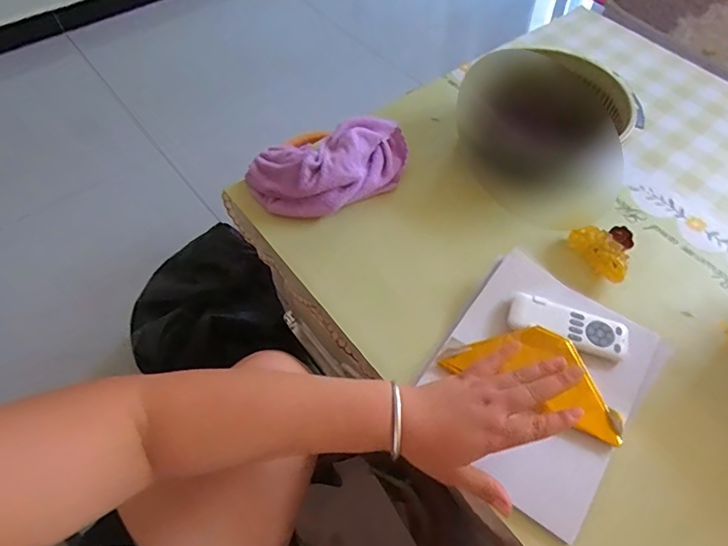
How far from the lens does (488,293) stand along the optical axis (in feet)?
1.794

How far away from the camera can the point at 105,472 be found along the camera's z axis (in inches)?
12.99

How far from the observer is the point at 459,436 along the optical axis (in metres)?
0.397

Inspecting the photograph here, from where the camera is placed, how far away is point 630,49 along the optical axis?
86.8cm

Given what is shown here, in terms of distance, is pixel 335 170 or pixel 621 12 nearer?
pixel 335 170

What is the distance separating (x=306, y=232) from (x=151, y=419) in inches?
13.37

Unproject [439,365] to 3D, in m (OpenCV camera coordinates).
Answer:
(0.079, 0.096, 0.503)

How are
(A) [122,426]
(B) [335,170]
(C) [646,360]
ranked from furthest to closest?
(B) [335,170], (C) [646,360], (A) [122,426]

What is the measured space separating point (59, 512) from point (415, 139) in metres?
0.572

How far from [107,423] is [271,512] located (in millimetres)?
222

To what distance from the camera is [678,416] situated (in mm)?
474

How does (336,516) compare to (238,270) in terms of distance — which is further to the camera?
(238,270)

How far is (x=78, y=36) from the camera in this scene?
5.564 ft

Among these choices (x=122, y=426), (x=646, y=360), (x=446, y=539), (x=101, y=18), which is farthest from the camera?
(x=101, y=18)

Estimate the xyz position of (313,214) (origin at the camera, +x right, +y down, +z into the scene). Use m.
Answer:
(-0.064, -0.075, 0.632)

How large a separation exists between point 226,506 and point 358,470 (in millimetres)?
345

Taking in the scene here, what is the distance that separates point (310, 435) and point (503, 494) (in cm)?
17.2

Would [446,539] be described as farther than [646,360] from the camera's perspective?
Yes

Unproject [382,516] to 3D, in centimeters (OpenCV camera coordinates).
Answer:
(3.0, 37.9, 75.8)

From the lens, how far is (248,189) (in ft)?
2.159

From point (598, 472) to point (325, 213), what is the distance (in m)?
0.422

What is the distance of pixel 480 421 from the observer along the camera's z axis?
40.1 centimetres

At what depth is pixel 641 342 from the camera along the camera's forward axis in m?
0.512
